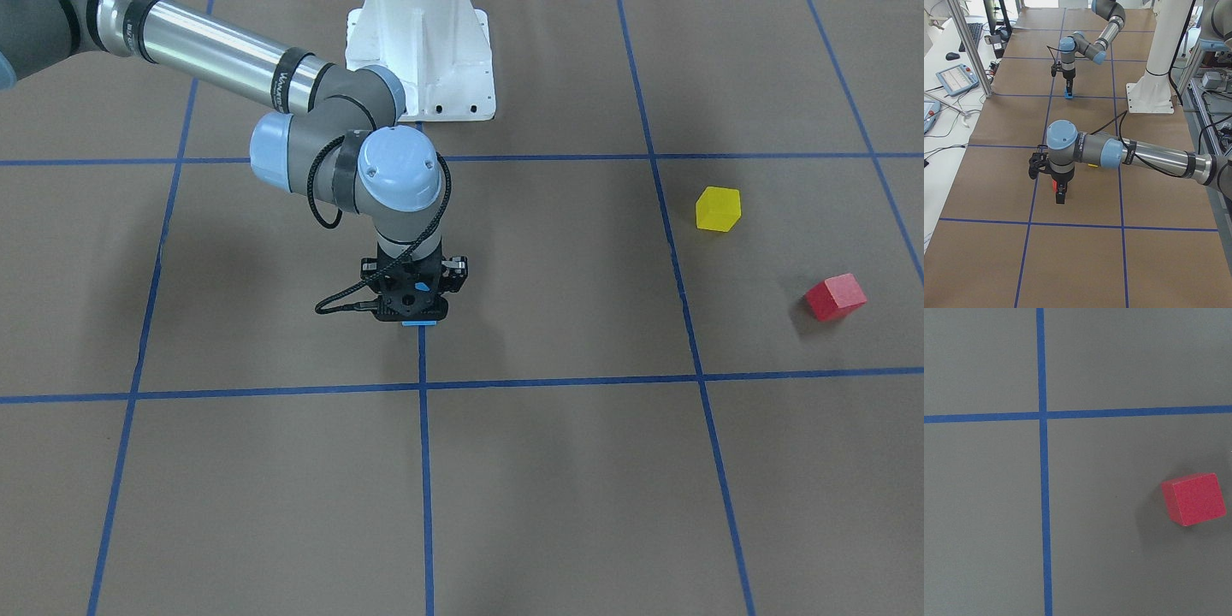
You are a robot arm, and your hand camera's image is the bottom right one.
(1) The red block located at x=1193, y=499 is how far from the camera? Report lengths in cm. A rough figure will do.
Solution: About 34 cm.
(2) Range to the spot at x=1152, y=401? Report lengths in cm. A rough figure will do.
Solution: About 39 cm.
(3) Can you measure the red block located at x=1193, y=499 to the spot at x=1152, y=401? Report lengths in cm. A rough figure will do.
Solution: About 14 cm.
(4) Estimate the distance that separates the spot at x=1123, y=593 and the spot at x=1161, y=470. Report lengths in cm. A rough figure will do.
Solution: About 17 cm.
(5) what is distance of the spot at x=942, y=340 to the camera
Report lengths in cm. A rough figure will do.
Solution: About 39 cm.
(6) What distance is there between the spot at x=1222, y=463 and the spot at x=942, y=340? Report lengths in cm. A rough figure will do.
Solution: About 40 cm.
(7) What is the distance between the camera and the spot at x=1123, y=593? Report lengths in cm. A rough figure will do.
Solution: About 38 cm.
